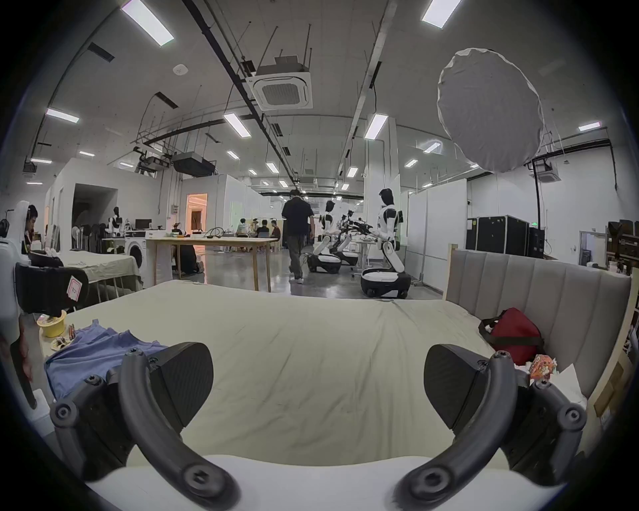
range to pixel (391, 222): 2.35 m.
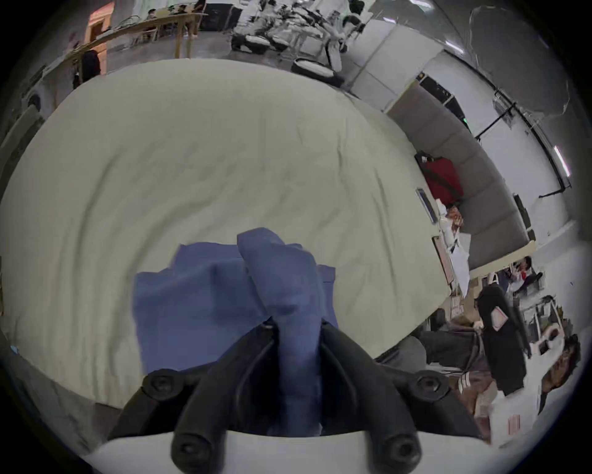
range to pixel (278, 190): 0.28 m.
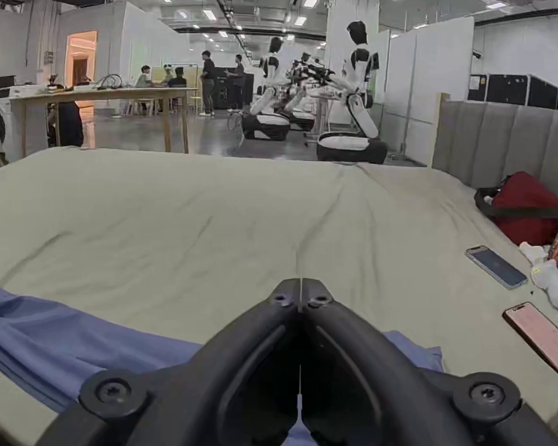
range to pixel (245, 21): 6.78 m.
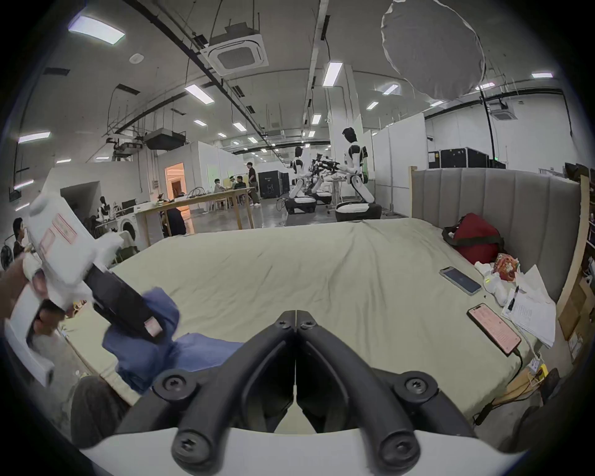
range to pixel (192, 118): 6.15 m.
